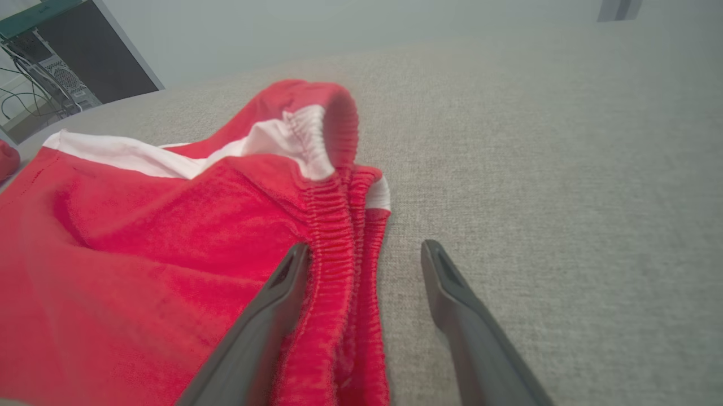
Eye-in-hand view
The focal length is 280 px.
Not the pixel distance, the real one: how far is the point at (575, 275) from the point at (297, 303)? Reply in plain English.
A straight line from the point at (575, 275) to the point at (297, 303) would be 0.098 m long.

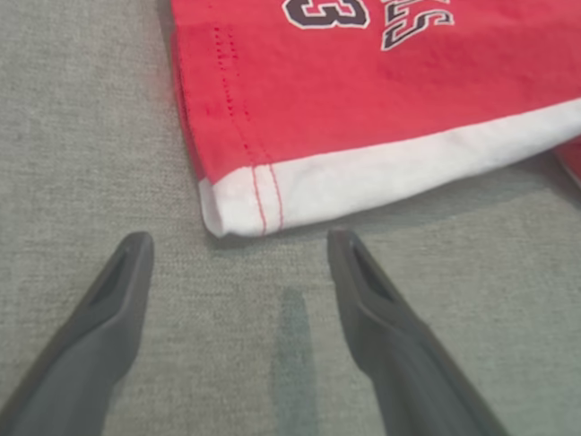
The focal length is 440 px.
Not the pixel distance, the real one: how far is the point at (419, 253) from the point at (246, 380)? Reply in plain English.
A straight line from the point at (419, 253) to the point at (246, 380) would be 0.070 m long.

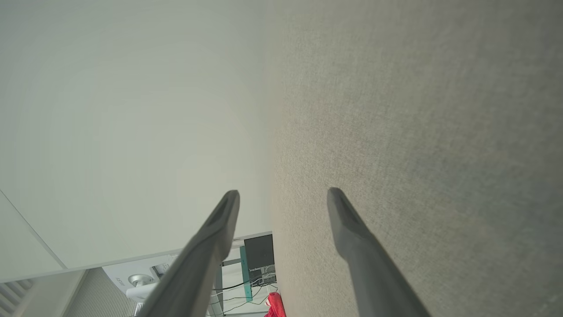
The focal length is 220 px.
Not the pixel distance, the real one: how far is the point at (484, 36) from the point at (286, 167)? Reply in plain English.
A straight line from the point at (484, 36) to the point at (286, 167) would be 0.235 m long.

